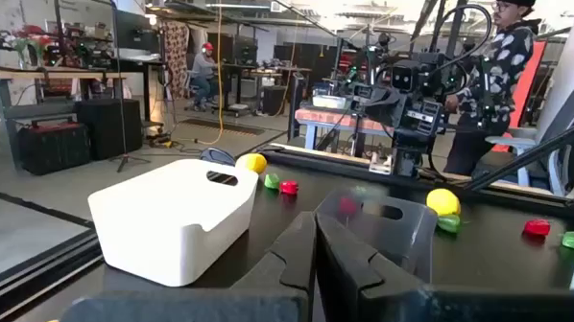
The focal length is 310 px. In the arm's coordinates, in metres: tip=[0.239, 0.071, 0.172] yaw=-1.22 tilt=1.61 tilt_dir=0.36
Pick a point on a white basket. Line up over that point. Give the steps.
White basket: pixel (155, 240)
Spot straight below the gripper: below the image
Gap right in the image ≈ -0.140 m
Gap up in the image ≈ 0.182 m
Image right, in the arm's axes = (cos(yaw), sin(yaw)) = (cos(-1.22), sin(-1.22)) = (0.344, -0.939)
Image up, in the arm's axes = (-sin(yaw), cos(yaw)) = (0.939, 0.344)
Move = gap right * image right + gap up * image up = -0.140 * (0.344, -0.939) + 0.182 * (0.939, 0.344) = (0.123, 0.194) m
Goal = tip + move = (0.239, 0.071) + (0.123, 0.194) = (0.362, 0.265) m
Distance to move = sqrt(0.123^2 + 0.194^2) = 0.230 m
Lined up already (within 0.02 m)? 0.230 >= 0.02, so no
